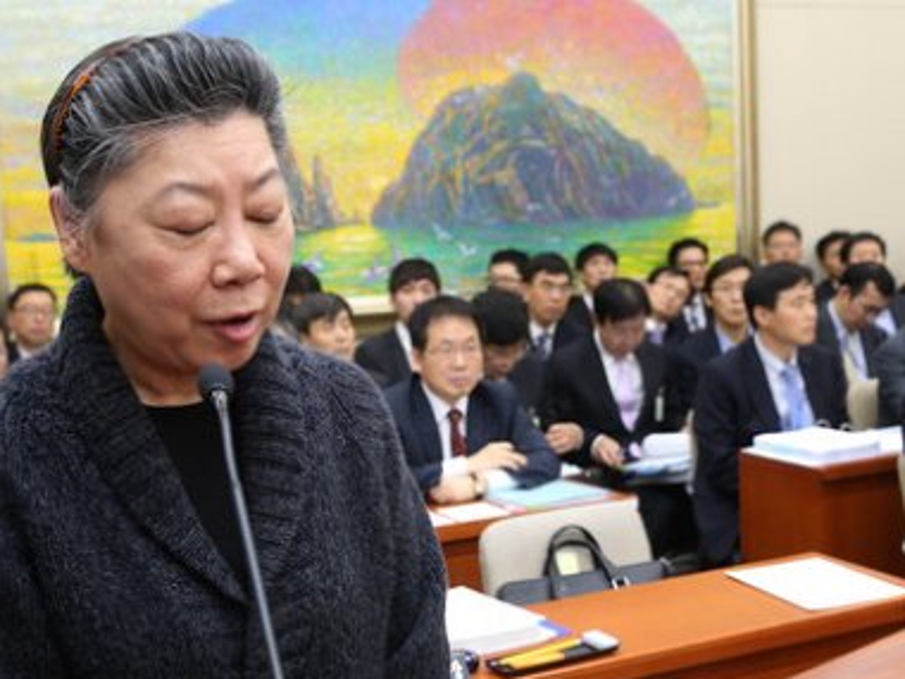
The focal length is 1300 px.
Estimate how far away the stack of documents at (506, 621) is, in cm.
237.5
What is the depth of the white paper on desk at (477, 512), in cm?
369.7
